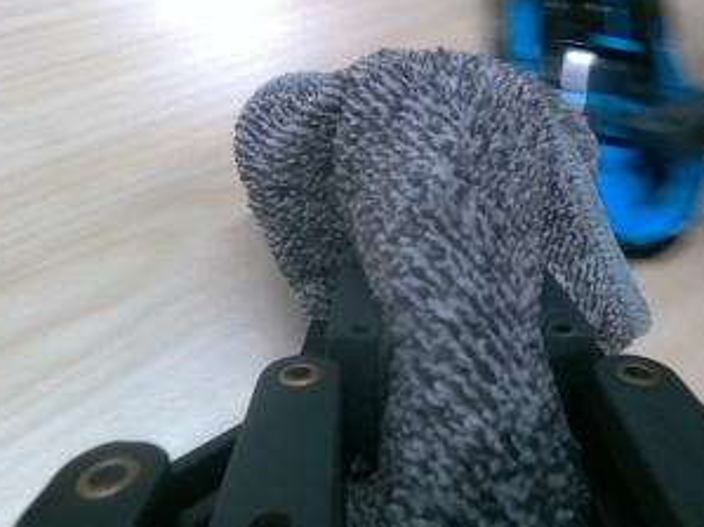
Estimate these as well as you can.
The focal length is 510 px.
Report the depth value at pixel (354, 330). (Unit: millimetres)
72 millimeters
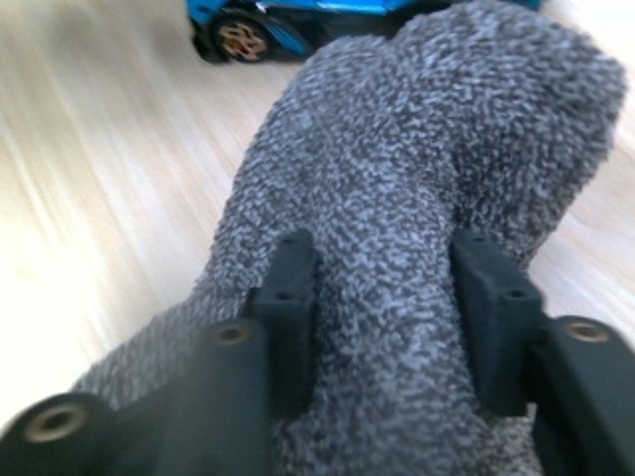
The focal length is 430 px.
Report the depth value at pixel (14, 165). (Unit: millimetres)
181 millimeters
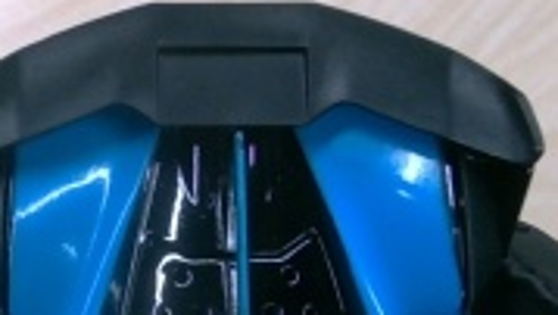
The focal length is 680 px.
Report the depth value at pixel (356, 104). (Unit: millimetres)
77 millimeters
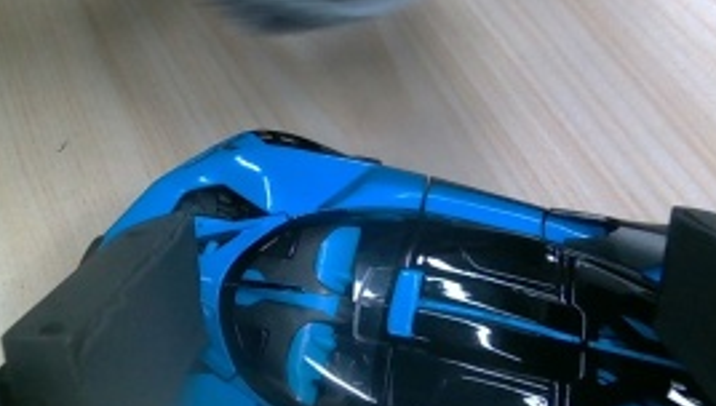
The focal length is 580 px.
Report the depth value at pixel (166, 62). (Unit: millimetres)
161 millimeters
